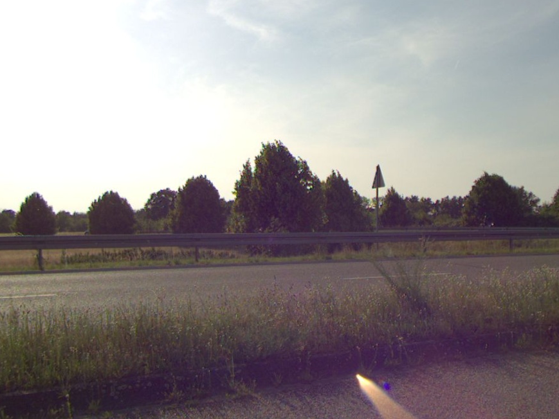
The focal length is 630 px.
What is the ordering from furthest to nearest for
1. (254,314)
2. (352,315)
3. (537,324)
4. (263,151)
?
(263,151) → (537,324) → (352,315) → (254,314)

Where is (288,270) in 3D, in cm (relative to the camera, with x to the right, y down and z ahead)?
(19, 124, 1322)

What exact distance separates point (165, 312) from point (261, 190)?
2194 centimetres

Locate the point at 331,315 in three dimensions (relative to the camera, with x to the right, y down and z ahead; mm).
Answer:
(541, 1063, 6608)

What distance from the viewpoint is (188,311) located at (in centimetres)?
633

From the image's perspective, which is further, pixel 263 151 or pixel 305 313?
pixel 263 151

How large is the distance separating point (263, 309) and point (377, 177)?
48.4ft

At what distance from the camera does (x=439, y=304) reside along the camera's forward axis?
7331mm

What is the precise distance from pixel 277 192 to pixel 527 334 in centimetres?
2064

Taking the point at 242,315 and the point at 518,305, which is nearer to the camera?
the point at 242,315

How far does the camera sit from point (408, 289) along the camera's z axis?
7.77 meters

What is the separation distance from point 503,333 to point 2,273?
30.5ft

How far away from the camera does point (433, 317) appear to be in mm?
6883

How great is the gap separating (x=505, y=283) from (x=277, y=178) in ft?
66.1

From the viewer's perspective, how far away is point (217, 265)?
1424cm

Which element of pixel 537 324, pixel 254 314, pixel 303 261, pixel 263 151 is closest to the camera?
pixel 254 314

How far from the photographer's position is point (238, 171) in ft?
96.3

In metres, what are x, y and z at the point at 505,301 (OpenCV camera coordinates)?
(2.66, 1.05, 7.60)

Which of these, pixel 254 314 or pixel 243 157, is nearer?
pixel 254 314

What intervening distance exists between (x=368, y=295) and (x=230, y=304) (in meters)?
1.61

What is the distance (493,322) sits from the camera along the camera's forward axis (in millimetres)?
7295

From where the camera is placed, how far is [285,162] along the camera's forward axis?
29295 mm

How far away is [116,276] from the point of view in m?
11.9
